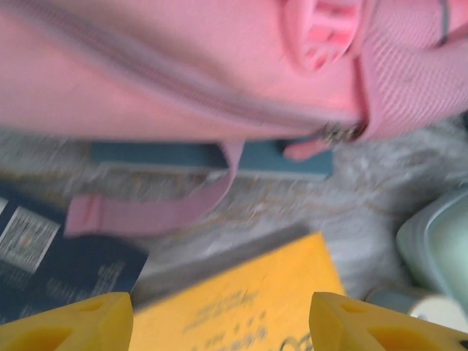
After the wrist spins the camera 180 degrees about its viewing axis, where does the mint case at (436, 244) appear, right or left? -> Left.
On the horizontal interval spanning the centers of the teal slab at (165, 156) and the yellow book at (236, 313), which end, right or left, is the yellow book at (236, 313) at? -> Right.
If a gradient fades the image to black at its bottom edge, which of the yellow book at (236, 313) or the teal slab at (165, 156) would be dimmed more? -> The yellow book.
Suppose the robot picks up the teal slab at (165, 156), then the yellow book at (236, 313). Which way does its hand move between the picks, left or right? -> Right.
